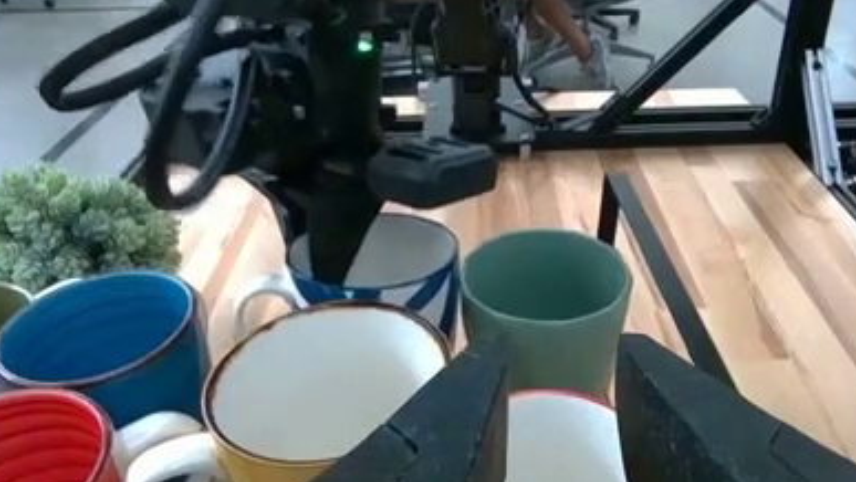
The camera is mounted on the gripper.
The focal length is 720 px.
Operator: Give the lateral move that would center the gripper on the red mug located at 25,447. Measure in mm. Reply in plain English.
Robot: Measured left/right from the fingertips, the red mug located at 25,447 sits 210 mm to the left.
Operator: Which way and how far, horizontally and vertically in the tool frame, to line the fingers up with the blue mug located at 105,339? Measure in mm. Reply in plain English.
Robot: To center the blue mug located at 105,339 on the tool axis, the gripper moves 218 mm to the left and 118 mm down.
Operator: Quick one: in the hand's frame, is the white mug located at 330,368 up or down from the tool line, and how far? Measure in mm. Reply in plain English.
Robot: For the arm to point straight at the white mug located at 330,368, its up/down shift in the tool frame is 102 mm down.
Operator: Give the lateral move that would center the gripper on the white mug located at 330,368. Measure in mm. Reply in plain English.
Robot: Measured left/right from the fingertips, the white mug located at 330,368 sits 86 mm to the left.
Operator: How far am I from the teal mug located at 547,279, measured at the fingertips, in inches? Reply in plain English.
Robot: From the end effector fingertips to the teal mug located at 547,279 it is 11.7 in.
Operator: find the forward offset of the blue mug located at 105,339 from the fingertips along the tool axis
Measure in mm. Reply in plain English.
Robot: Depth-wise, along the approach, the blue mug located at 105,339 lies in front of the fingers by 232 mm.
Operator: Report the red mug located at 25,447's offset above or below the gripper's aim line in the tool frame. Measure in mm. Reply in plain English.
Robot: The TCP, moving up or down in the tool frame to center on the red mug located at 25,447, needs to go 126 mm down.
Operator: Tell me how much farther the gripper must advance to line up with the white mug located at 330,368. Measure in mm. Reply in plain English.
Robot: Along the tool axis, the white mug located at 330,368 sits beyond the tool tip by 176 mm.
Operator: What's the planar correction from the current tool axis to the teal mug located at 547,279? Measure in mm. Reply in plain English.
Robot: The sideways and vertical offset from the gripper's axis to the teal mug located at 547,279 is 13 mm to the right and 103 mm down.
